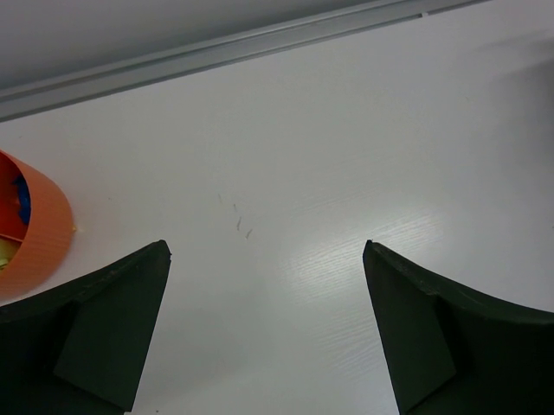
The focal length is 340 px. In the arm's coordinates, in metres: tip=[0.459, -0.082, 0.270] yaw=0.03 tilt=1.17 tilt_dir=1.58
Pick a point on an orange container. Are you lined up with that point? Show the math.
Orange container: pixel (43, 250)
Spot straight below the gripper: (260, 288)
Error right in the image ≈ -0.211 m
Error up in the image ≈ 0.031 m
Image right, in the arm's axes = (cos(yaw), sin(yaw)) = (cos(0.03), sin(0.03)) = (1.000, 0.030)
Image up, in the arm's axes = (-sin(yaw), cos(yaw)) = (-0.030, 1.000)
Move = error right * image right + error up * image up = -0.211 * (1.000, 0.030) + 0.031 * (-0.030, 1.000) = (-0.212, 0.025) m
Goal = tip + move = (0.459, -0.082) + (-0.212, 0.025) = (0.247, -0.057) m
Distance to move = sqrt((-0.212)^2 + 0.025^2) = 0.213 m
Lined up (within 0.02 m)? 0.213 >= 0.02, so no
